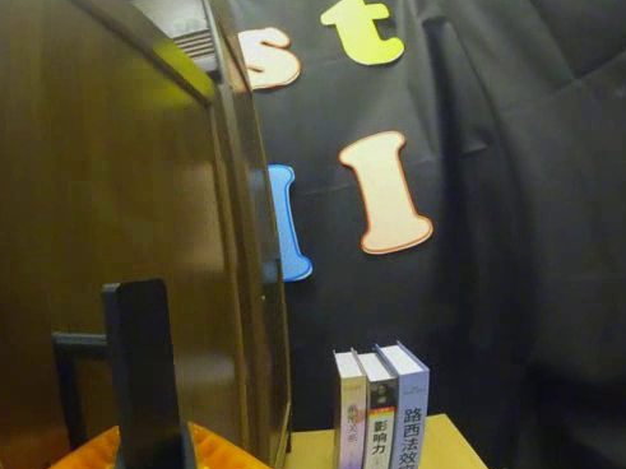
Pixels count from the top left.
- Depth to the point at (21, 134), please. Measure in cm.
= 13.0
- quick q: the point at (7, 430) farther from cam than the point at (483, 214)?
= No.
- Compare the point at (58, 159) with the point at (449, 101): which one is closer to the camera?
= point at (58, 159)
- Estimate, in the real 3D scene, the distance from the point at (449, 101) to the point at (21, 134). Measure in cm.
= 94.1
- 61 cm — is the point at (444, 47) closer than that to the camera?
= No.
